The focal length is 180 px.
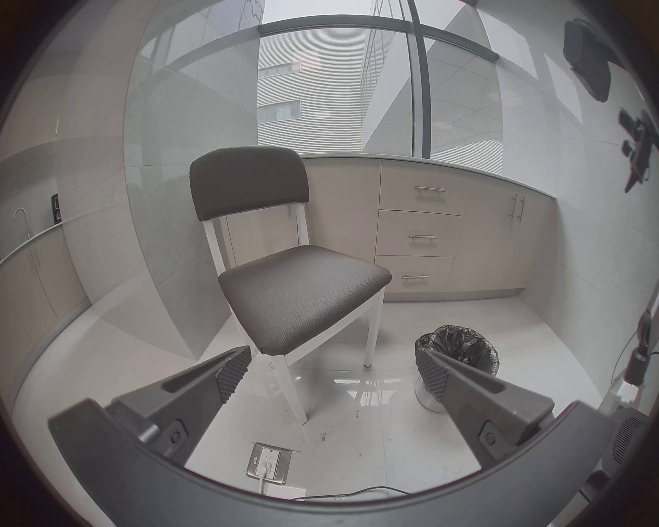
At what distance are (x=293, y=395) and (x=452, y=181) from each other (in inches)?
39.56

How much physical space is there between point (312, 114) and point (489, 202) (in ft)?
4.06

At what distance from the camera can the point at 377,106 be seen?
37.63 inches

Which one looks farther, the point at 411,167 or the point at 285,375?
the point at 411,167

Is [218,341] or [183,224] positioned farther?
[218,341]

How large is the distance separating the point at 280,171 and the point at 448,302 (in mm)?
1187

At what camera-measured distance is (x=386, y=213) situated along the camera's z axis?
774 mm

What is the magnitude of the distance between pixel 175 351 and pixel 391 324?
108.5 cm

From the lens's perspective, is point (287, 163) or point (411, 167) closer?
point (287, 163)

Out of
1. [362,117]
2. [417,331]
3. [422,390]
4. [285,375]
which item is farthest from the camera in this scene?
[362,117]

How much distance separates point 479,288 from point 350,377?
3.120ft

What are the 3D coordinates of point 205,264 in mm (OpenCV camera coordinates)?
(-581, 6, 732)

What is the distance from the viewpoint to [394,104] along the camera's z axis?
36.76 inches

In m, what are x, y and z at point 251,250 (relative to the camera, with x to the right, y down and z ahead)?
(-0.406, -0.068, 0.886)

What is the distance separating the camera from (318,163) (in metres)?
0.70

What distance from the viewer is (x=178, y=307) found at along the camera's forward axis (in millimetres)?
557

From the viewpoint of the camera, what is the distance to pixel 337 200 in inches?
30.07

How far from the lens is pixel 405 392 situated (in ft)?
1.77

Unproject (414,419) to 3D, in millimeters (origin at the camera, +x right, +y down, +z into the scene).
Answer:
(286, 525, 442)

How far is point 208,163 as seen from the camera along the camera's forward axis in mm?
383

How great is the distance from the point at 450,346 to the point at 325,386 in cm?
46.7

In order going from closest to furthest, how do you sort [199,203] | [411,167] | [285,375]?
[285,375]
[199,203]
[411,167]

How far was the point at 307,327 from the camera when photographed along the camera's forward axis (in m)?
0.29
